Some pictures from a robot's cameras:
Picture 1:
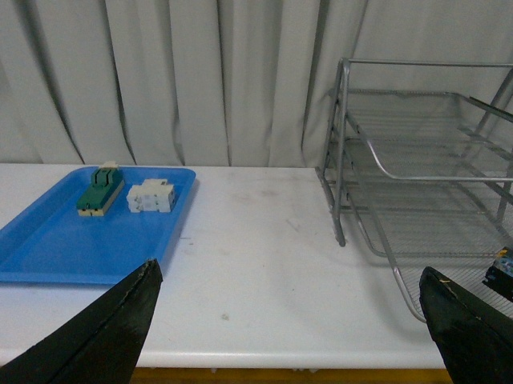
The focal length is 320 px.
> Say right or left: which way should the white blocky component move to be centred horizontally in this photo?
Right.
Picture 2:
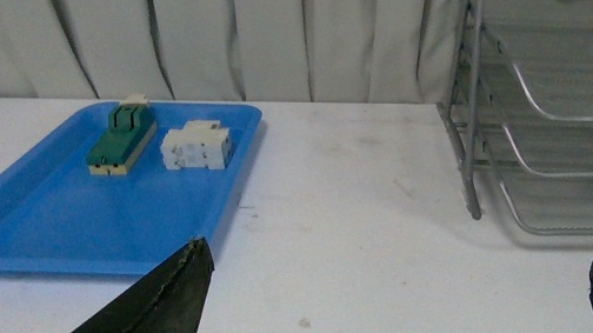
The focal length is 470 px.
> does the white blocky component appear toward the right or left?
Left.
